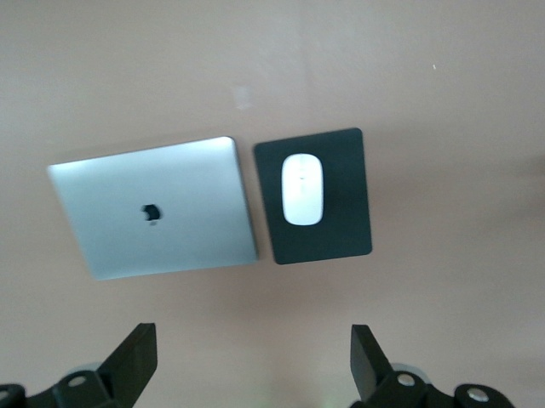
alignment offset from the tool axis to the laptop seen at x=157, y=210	17.8cm left and 2.6cm up
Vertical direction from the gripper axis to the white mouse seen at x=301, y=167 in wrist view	Up
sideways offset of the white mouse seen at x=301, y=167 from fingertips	4.9cm right
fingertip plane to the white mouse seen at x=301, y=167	33.4cm
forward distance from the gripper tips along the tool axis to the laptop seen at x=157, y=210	36.8cm
